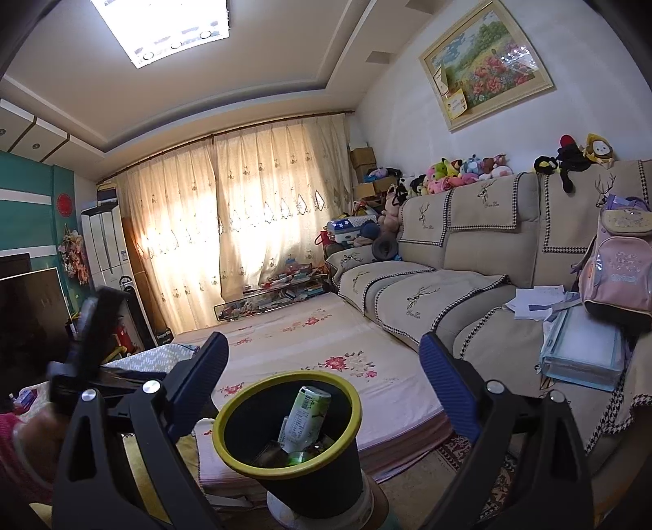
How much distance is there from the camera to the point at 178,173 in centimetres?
249.4

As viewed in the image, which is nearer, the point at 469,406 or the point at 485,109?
the point at 469,406

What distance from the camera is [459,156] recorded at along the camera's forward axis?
1554mm

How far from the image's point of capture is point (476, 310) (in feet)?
2.810

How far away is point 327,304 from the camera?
7.539ft

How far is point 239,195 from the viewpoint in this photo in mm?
2739

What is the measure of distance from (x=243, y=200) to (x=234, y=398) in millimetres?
2697

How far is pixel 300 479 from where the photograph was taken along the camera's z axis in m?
0.236

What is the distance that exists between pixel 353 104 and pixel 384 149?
32.59 inches

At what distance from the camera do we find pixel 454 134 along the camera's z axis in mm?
1510

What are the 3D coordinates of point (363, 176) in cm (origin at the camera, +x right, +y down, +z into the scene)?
(48.2, -108.4, 286.4)

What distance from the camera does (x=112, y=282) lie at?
1.961m

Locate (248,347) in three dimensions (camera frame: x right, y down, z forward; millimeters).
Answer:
(-558, 601, 1734)

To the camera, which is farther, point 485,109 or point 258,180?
point 258,180

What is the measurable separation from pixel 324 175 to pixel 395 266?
5.318 ft

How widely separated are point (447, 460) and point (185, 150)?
352.4cm

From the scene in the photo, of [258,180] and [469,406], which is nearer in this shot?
[469,406]

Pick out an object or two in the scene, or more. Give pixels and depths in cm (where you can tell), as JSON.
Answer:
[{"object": "pink backpack", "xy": [619, 277]}, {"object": "sofa covers", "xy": [415, 314], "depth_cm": 106.4}]
